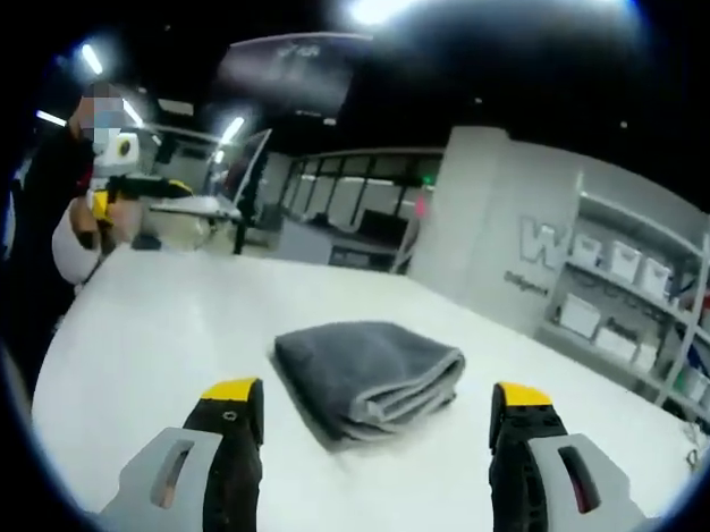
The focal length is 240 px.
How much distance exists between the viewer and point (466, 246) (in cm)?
241.3

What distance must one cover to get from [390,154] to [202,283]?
4.46 meters

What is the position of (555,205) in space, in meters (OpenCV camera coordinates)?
(2.101, -0.670, 1.841)

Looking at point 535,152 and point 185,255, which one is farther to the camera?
point 535,152

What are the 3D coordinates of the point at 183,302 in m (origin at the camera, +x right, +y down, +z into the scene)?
(-0.288, 0.057, 0.324)

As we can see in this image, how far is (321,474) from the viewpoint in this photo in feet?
0.46

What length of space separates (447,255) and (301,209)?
434.1 cm

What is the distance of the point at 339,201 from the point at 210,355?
199.73 inches

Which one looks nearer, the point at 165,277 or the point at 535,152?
the point at 165,277

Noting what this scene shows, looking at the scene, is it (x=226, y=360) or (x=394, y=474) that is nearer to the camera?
(x=394, y=474)

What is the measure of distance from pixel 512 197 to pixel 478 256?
0.81 m

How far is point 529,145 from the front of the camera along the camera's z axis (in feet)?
6.65

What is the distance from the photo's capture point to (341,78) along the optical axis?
1.684ft

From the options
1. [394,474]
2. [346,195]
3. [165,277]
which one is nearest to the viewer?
[394,474]

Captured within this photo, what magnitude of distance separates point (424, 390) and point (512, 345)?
54.6 centimetres

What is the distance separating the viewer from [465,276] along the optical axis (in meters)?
2.43

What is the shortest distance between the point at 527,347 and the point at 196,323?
86.8 centimetres

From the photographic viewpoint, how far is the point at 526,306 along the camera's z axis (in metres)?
2.01

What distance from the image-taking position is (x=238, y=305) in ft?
1.28

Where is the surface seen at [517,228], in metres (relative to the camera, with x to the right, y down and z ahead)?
(1.750, -0.424, 2.158)

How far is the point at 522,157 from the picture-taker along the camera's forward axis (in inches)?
82.64

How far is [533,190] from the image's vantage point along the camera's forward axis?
202.3cm

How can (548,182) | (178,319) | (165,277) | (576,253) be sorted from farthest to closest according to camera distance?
(548,182) > (576,253) > (165,277) > (178,319)
